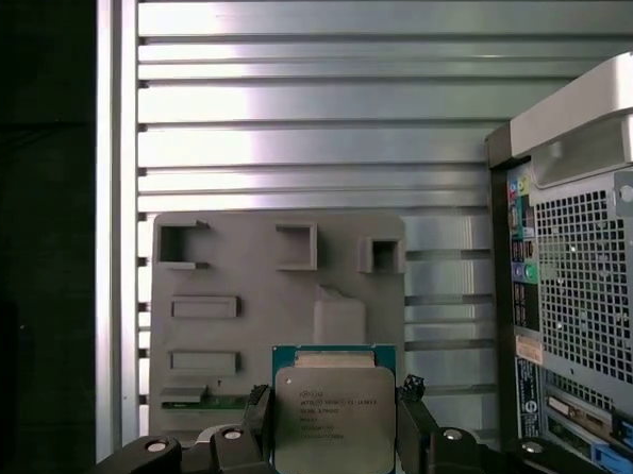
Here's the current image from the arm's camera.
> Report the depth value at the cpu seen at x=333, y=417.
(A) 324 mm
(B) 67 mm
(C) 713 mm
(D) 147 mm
D
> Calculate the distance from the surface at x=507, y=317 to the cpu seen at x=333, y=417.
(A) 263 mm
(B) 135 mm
A
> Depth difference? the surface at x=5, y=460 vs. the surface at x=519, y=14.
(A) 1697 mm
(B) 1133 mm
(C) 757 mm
C
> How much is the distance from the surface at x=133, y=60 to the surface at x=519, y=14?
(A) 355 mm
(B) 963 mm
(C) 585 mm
A
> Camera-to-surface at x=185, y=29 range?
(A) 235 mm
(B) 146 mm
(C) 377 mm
C
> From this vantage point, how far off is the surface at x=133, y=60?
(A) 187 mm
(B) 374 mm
B
